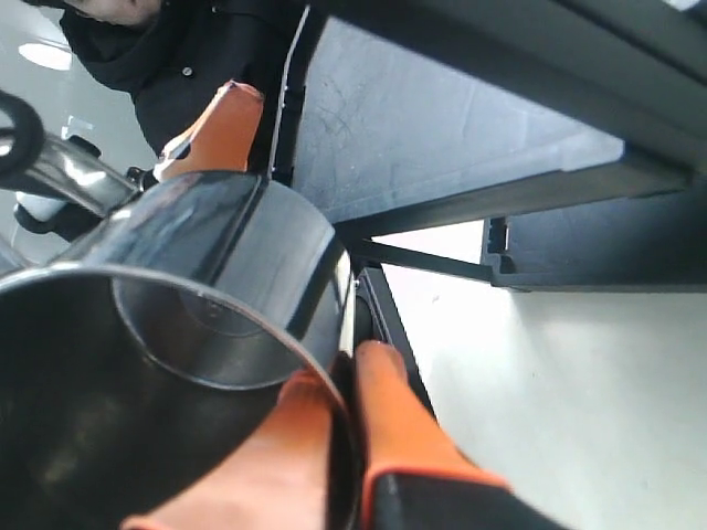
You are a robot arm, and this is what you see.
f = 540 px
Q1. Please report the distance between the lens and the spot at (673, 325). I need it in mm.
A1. 274 mm.

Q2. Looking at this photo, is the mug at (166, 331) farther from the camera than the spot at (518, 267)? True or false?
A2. False.

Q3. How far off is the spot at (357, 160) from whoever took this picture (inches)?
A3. 9.0 in.

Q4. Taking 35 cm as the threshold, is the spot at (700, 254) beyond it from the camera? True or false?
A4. False.

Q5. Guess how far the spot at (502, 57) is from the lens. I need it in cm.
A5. 7.9 cm.

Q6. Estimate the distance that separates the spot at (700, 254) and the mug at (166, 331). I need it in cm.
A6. 23.8 cm.

